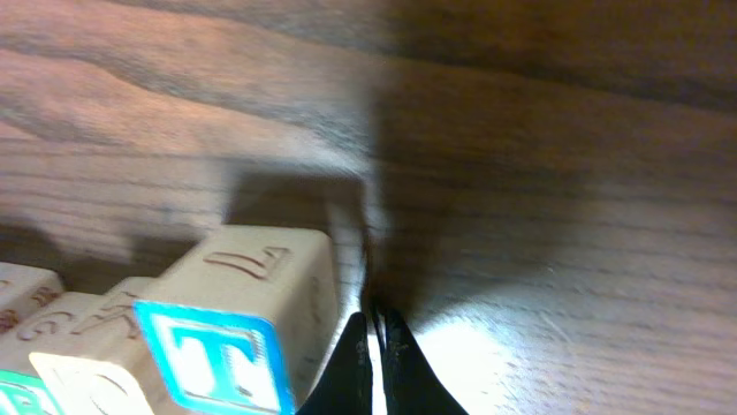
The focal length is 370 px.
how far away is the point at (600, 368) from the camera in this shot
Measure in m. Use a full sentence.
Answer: The camera is separated from the point at (600, 368) by 0.087 m.
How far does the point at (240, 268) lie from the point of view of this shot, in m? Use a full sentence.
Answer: Measured from the camera, the point at (240, 268) is 0.079 m away.
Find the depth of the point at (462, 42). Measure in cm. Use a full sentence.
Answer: The distance from the camera to the point at (462, 42) is 6.5 cm.
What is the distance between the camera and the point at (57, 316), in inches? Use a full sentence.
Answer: The point at (57, 316) has a depth from the camera of 4.4 in.
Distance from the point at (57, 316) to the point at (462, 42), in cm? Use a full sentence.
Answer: The direct distance between the point at (462, 42) and the point at (57, 316) works out to 13.5 cm.
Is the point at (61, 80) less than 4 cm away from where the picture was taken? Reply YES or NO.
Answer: NO
